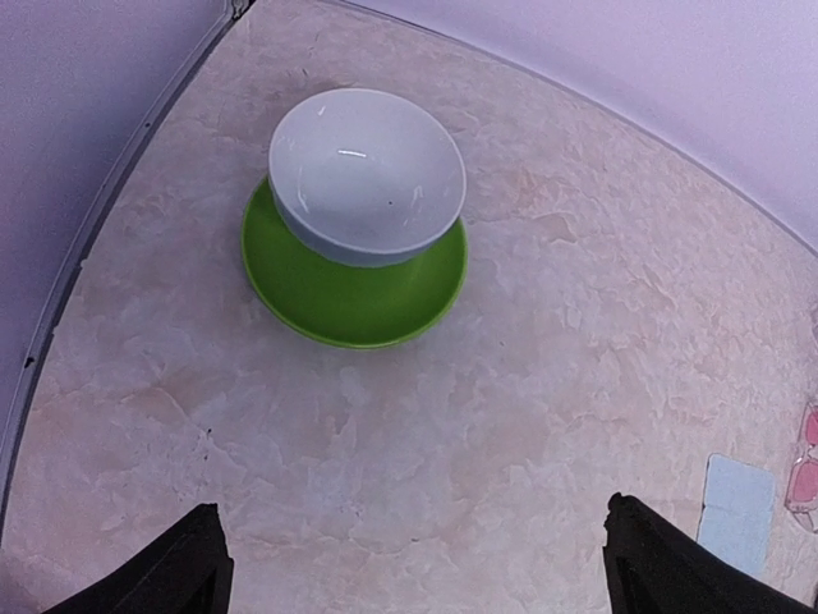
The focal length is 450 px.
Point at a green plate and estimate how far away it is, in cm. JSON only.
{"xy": [341, 306], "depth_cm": 28.3}
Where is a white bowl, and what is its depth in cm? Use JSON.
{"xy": [367, 173], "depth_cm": 29.2}
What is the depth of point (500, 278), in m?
0.331
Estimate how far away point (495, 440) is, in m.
0.288
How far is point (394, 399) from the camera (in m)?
0.279
